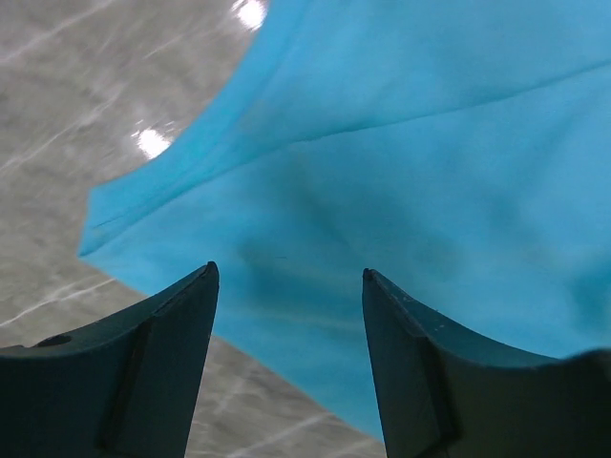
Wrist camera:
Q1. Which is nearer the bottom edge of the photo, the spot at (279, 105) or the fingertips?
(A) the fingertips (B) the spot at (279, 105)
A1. (A)

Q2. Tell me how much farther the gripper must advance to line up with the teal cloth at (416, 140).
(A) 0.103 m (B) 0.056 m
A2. (B)

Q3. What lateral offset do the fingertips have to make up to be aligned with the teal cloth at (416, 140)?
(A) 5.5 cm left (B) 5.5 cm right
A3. (B)

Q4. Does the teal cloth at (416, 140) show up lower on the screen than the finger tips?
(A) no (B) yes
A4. (A)

